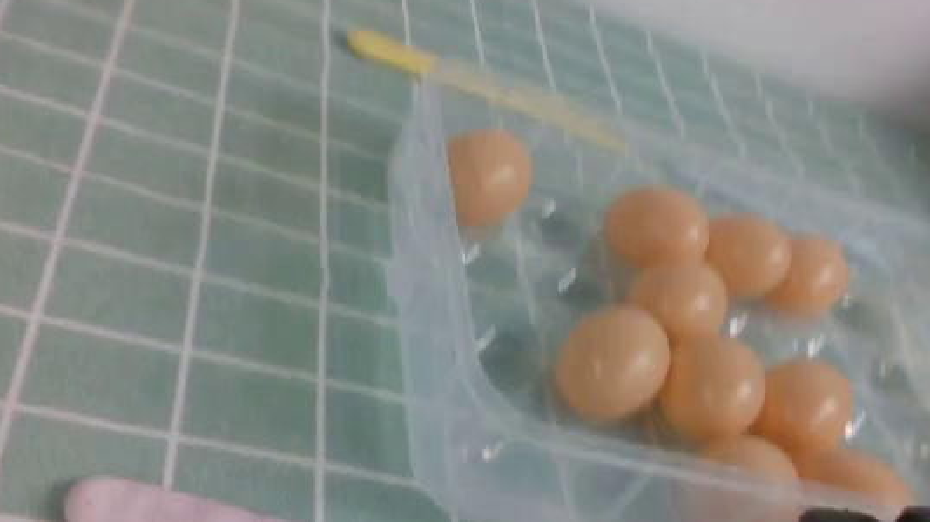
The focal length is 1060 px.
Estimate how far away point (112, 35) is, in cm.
46.3
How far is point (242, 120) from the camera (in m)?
0.458
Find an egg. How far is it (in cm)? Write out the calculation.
Location: (613, 359)
Endpoints: (569, 407), (657, 320)
Size in pixels = √((657 − 569)² + (407 − 320)²) = 124 px
True size ≈ 4.8 cm
Distance = focal length × true size / size in pixels = 1060 × 4.8 / 124 = 41.0 cm
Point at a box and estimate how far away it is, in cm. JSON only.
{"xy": [434, 369], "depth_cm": 35.1}
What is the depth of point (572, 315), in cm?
45.2
